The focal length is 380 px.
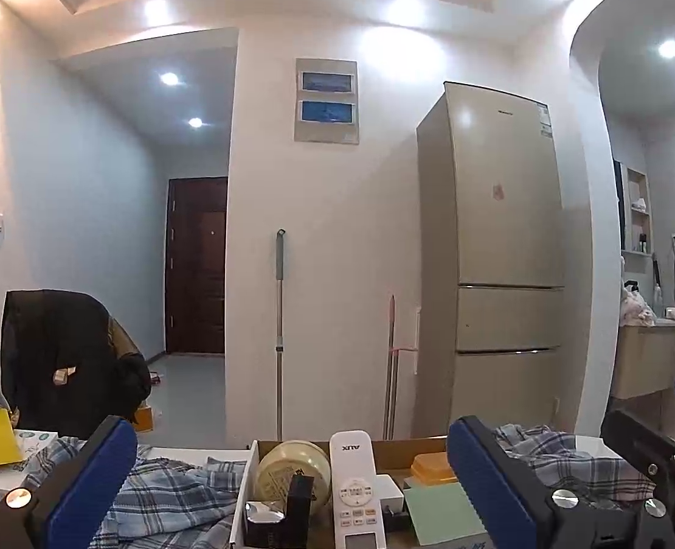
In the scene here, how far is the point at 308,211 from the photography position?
1764 millimetres

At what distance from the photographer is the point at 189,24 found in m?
1.713

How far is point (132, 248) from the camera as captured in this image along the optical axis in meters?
3.250

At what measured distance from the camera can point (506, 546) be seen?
0.066 meters

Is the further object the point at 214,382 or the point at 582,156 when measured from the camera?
the point at 214,382

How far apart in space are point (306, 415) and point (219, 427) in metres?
0.795

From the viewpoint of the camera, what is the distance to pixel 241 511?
249mm

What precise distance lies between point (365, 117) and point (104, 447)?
193.7cm

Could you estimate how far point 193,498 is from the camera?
0.984 ft

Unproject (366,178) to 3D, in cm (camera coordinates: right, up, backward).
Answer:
(14.8, 47.4, -179.8)

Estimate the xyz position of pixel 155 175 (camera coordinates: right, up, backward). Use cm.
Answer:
(-202.4, 116.7, -378.3)

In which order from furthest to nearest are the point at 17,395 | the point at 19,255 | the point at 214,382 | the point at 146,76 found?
1. the point at 214,382
2. the point at 146,76
3. the point at 19,255
4. the point at 17,395

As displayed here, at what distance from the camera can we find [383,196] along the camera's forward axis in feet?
5.917

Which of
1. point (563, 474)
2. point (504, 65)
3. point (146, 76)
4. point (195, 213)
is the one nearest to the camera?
point (563, 474)

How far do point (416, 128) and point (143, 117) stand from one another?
102.53 inches

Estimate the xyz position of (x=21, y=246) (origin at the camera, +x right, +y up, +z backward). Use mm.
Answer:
(-1773, 214, -1562)

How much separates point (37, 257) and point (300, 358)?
1.713 m

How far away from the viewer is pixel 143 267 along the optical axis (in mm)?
3543

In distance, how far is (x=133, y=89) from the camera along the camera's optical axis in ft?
7.867

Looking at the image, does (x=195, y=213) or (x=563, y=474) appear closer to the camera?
(x=563, y=474)

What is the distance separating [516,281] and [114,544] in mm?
1457

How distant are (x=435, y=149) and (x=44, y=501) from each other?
168.0cm

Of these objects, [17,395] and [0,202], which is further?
[0,202]
